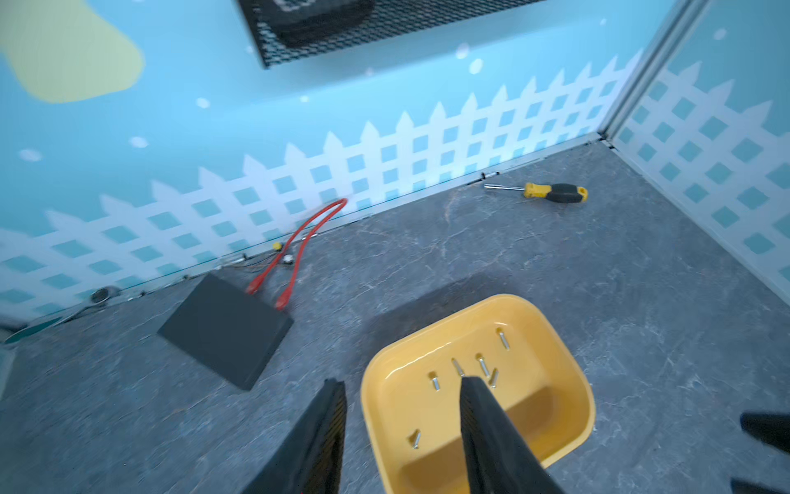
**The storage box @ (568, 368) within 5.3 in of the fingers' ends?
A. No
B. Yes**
A. No

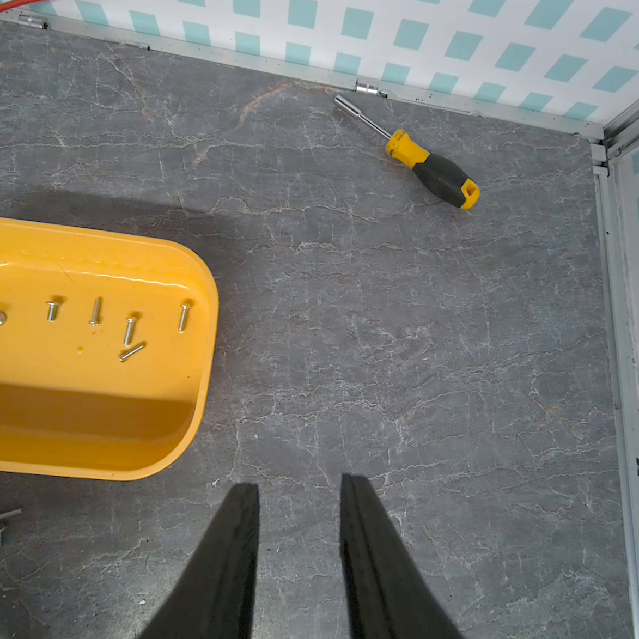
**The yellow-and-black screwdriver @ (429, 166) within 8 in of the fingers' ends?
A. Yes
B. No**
B. No

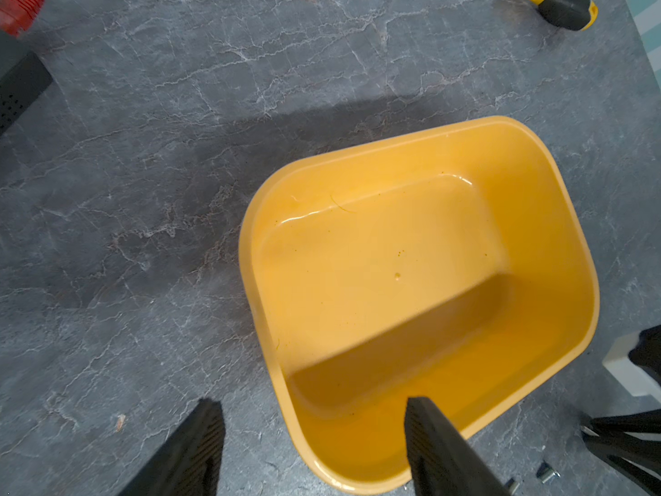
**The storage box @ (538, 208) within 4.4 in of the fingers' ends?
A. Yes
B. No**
B. No

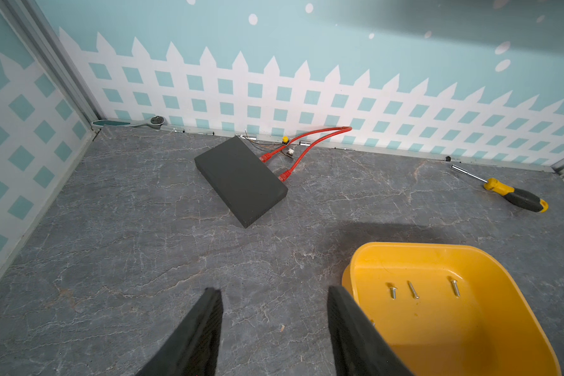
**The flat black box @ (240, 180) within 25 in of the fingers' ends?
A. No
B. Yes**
B. Yes

